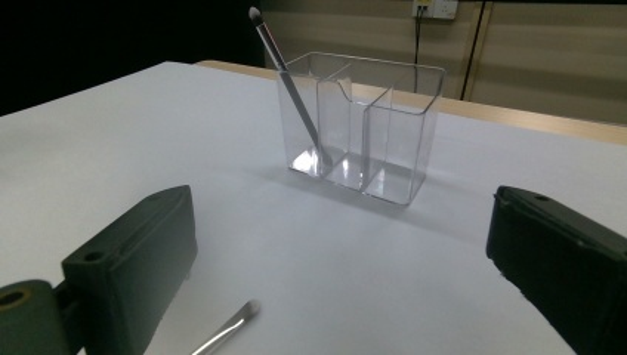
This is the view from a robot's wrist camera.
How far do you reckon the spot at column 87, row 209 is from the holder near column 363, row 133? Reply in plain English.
Close to 25.2 centimetres.
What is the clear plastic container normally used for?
It is normally used to hold and organize small items such as brushes or pens.
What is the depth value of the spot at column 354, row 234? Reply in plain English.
It's about 24.7 centimetres away.
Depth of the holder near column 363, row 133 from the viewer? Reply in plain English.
Looks like 25.0 centimetres.
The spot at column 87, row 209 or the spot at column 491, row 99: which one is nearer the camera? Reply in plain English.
The closer one is the spot at column 87, row 209.
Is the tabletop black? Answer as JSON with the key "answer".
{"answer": "no"}
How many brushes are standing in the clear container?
There is one brush standing in the clear container.
